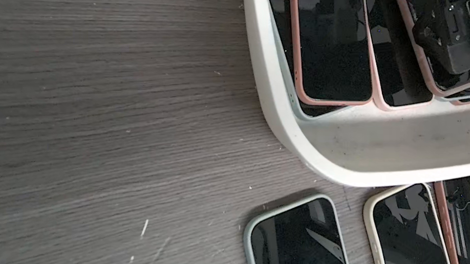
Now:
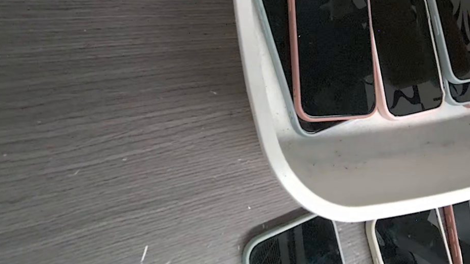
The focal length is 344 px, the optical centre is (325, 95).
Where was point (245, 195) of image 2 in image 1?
[246, 175]
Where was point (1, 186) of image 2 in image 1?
[1, 149]
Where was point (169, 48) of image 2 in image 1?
[176, 27]
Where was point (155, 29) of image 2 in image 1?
[162, 8]
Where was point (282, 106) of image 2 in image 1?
[284, 86]
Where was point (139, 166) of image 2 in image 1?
[142, 139]
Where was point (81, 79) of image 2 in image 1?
[88, 50]
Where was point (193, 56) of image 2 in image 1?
[198, 37]
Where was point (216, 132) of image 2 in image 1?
[219, 111]
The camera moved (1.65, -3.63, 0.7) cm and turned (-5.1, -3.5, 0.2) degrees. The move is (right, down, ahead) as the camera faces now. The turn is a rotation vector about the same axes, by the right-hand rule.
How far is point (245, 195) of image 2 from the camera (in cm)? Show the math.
Match in image 1: (246, 175)
Lens distortion: small, but non-square pixels can throw off triangulation
Estimated depth ~ 25.0 cm
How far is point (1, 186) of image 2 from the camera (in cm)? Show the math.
Match in image 1: (1, 149)
Lens distortion: small, but non-square pixels can throw off triangulation
Estimated depth ~ 19.0 cm
